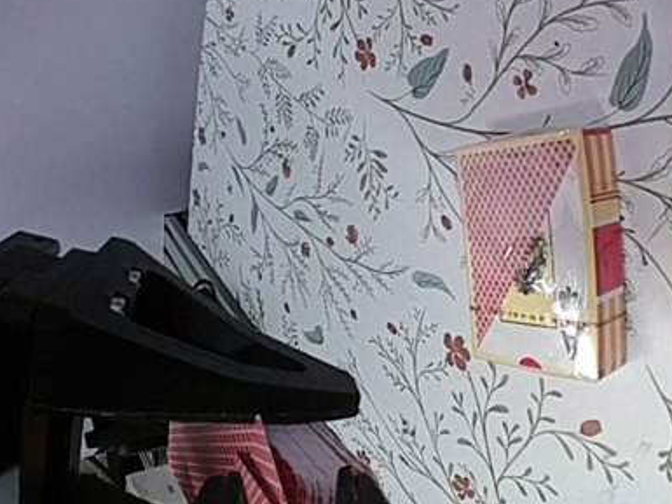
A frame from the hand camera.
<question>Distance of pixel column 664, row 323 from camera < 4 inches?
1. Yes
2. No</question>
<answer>2</answer>
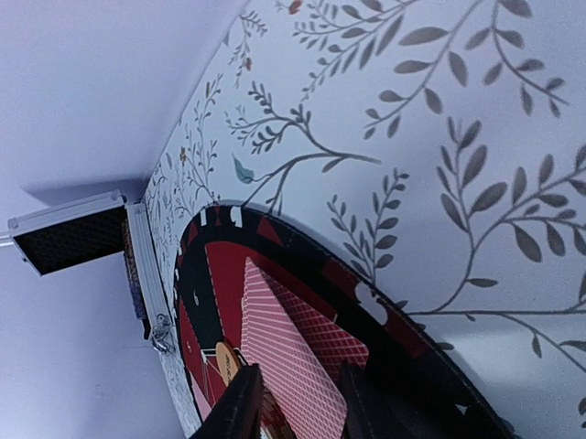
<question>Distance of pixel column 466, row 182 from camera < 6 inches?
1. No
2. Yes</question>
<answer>2</answer>
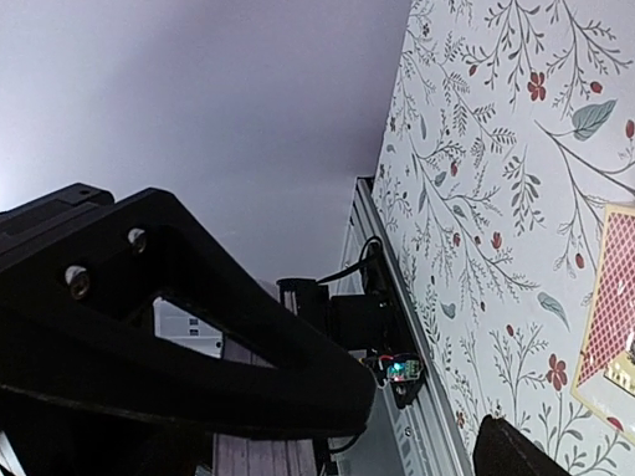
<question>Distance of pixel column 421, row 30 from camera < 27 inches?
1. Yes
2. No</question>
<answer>1</answer>
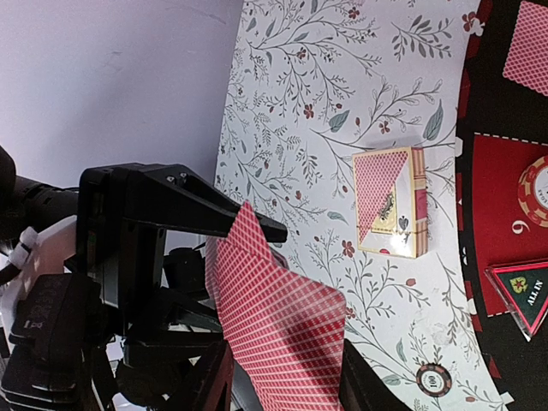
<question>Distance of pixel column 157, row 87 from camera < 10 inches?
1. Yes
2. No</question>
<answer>2</answer>
